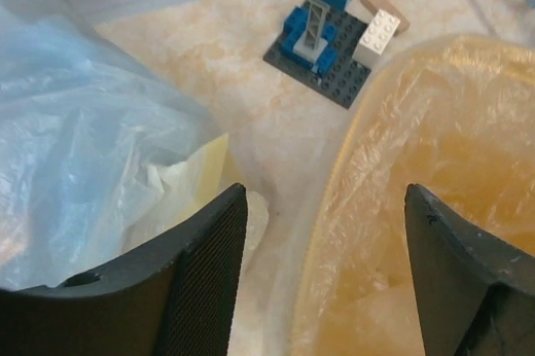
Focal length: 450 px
L/R offset to the blue-and-white block tower seen at x=320, y=25 from the tips?

Left 0.7 cm.

Along the approach direction, how far must the gripper still advance to reach the blue-and-white block tower seen at x=320, y=25?
Options: 34.0 cm | 55.2 cm

34.0 cm

